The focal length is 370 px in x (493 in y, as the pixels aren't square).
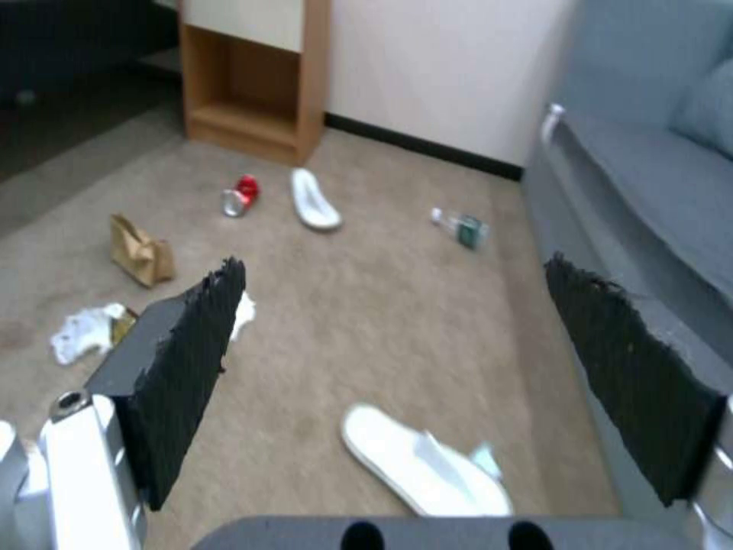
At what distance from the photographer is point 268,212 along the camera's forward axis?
100.7 centimetres

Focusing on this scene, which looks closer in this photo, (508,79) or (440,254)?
(440,254)

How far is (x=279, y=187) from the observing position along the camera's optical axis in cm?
112.0

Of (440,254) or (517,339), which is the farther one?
(440,254)

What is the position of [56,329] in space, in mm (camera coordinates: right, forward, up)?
(-530, 629, -69)

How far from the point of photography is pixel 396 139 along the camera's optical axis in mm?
1539

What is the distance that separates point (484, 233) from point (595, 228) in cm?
31.2

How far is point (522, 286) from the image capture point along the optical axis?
0.98 m

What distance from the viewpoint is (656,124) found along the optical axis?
1.15 metres

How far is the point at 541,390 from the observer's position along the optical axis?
73.3 centimetres

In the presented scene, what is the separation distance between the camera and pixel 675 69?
109.3cm

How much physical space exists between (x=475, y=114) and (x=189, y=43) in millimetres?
1019

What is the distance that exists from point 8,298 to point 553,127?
1.32m

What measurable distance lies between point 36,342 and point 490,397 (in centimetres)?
78.3

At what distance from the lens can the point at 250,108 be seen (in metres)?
1.35

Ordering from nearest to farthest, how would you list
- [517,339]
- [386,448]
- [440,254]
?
1. [386,448]
2. [517,339]
3. [440,254]

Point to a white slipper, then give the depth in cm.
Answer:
[420, 462], 54.0 cm

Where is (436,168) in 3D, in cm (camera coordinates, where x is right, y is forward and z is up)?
(27.0, 145.9, 31.5)
